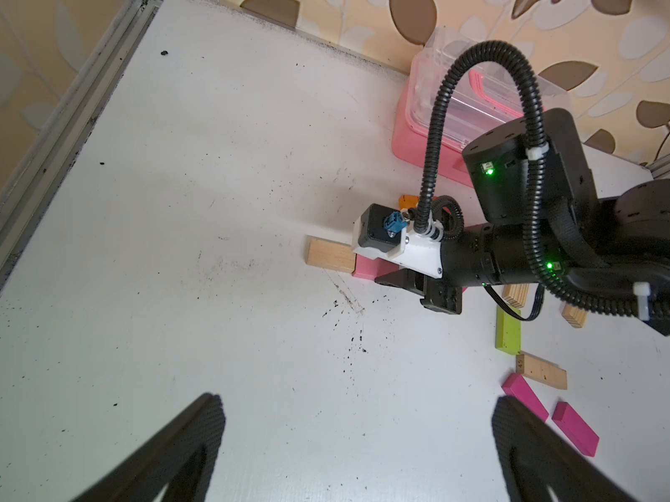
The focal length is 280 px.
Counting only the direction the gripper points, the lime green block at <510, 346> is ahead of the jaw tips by 22.4 cm.
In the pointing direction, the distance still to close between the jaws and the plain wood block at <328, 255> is 24.2 cm.
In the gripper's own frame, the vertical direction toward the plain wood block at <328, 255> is down.
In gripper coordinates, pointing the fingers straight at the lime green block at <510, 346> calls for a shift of 20.6 cm right and 19.5 cm down.
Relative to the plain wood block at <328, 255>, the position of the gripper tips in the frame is lower.
